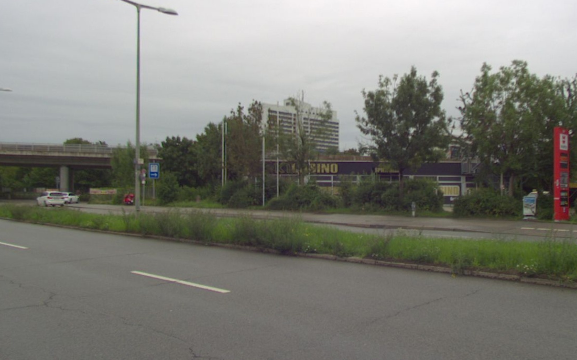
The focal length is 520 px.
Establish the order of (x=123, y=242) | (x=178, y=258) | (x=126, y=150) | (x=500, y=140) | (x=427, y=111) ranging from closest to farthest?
(x=178, y=258) → (x=123, y=242) → (x=500, y=140) → (x=427, y=111) → (x=126, y=150)

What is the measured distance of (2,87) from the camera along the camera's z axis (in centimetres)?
3781

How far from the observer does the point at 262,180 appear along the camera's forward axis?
134 feet

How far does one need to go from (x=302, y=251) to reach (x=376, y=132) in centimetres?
2158

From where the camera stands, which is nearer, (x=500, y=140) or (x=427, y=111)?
(x=500, y=140)

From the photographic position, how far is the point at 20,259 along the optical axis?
35.4 ft

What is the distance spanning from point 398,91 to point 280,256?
2177 centimetres

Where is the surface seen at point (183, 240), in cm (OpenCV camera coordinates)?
(-278, 157, 1410)

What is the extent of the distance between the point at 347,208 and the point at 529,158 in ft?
40.4

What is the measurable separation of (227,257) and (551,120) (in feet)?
69.1

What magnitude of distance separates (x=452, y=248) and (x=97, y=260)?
673cm

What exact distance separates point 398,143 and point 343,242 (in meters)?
21.1

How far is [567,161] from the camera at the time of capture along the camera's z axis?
25.4 meters

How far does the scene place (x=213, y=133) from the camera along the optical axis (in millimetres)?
54956

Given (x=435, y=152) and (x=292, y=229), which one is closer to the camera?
(x=292, y=229)

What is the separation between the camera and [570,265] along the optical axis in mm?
7217

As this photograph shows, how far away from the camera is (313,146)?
36884mm

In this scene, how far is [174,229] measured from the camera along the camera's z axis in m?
15.2

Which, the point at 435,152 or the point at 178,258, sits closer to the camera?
the point at 178,258

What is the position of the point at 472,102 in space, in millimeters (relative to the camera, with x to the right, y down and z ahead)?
(10167, -4141, 28294)

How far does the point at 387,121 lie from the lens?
30.2m

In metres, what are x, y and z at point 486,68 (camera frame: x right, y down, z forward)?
(10.93, -5.98, 28.25)

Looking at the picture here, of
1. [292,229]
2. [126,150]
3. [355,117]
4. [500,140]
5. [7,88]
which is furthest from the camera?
[126,150]
